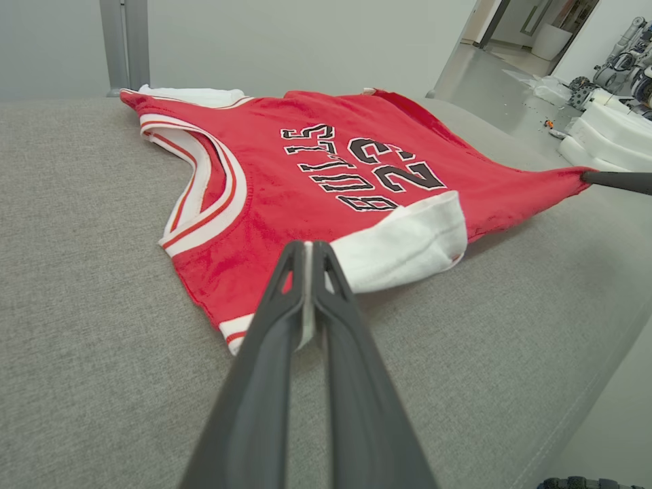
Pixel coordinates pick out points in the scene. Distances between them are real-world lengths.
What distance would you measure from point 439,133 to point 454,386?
1.217 ft

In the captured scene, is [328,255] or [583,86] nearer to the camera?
[328,255]

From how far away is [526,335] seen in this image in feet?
0.942

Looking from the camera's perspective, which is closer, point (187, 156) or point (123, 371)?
point (123, 371)

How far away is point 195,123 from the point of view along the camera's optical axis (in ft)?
1.000

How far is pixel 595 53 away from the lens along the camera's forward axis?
9.761 feet

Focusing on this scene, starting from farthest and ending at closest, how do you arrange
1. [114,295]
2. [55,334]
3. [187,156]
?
[187,156] > [114,295] > [55,334]

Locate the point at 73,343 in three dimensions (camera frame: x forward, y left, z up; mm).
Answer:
(161, 131, -52)

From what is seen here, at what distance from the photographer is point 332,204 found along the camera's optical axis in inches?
10.88

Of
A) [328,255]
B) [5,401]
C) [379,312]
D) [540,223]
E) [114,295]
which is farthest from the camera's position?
[540,223]

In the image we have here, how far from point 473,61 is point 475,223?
3639 mm

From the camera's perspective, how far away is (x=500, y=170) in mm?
421

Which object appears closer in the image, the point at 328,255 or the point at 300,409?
the point at 328,255

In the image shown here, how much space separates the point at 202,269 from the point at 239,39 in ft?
2.191

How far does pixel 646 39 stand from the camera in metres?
2.550

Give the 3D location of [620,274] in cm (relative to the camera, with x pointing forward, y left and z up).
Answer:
(41.7, -35.4, -3.5)

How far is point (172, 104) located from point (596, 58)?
399.7 centimetres

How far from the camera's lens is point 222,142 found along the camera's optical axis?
29.0 centimetres

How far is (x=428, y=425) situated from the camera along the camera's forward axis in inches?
8.18

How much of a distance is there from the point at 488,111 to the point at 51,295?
99.09 inches

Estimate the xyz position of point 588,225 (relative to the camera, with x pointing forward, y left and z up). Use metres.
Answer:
(0.462, -0.350, 0.025)

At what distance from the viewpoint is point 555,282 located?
34.7cm

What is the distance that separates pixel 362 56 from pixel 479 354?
2.927 ft
